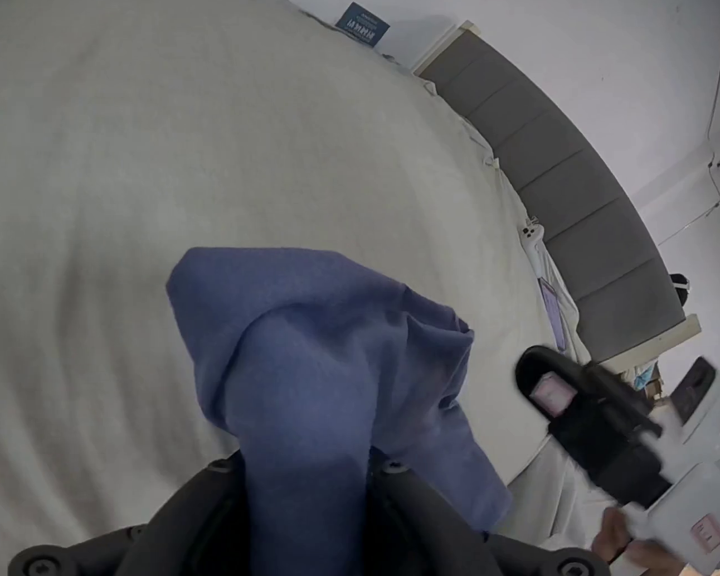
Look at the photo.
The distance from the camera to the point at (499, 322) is 40.6cm.
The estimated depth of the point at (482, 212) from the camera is 55.8cm.
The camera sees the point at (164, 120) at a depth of 18.5cm.
